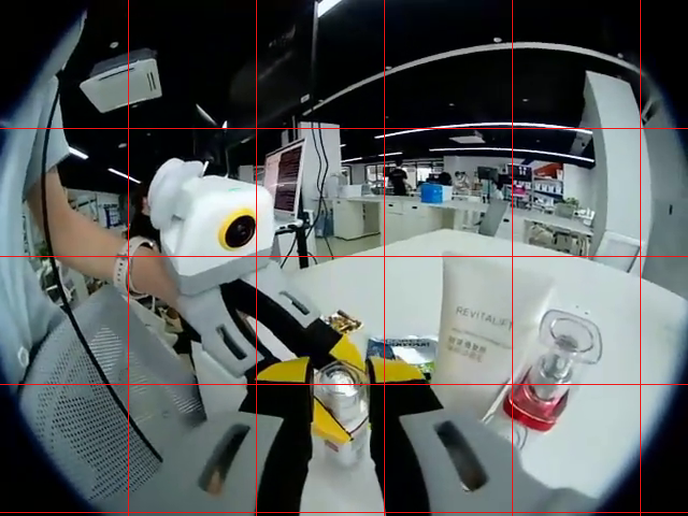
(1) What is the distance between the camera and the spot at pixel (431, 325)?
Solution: Estimated at 34.5 centimeters.
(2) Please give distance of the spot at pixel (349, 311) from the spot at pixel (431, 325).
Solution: Approximately 15.1 centimeters.
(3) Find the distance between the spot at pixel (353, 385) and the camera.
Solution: Its depth is about 10.9 centimeters.
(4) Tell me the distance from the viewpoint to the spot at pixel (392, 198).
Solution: Roughly 347.1 centimeters.
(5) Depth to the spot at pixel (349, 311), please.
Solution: Close to 41.4 centimeters.
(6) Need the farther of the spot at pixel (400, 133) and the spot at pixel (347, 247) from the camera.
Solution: the spot at pixel (400, 133)
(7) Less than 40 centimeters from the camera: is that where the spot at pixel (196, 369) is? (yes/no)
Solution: Yes.
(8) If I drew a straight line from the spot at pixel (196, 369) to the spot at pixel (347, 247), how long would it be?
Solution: I'd say 339.0 centimeters.
